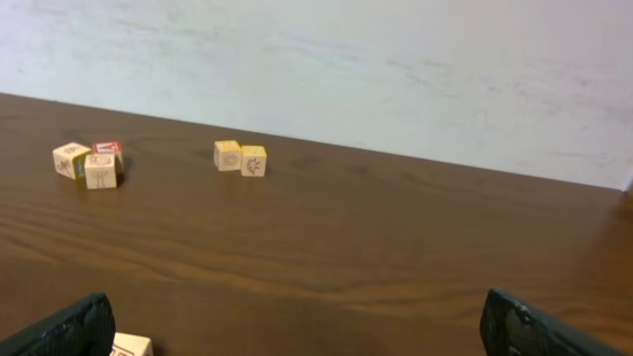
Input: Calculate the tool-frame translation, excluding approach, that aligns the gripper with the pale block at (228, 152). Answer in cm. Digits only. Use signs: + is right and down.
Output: (-8.0, 8.5)
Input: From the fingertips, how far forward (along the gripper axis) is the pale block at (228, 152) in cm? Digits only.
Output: 37.5
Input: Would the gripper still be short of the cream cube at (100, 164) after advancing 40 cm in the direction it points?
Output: no
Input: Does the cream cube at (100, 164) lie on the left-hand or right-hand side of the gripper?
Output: left
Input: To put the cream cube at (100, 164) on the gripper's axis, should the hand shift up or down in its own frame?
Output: down
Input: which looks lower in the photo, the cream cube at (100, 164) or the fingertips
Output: the fingertips
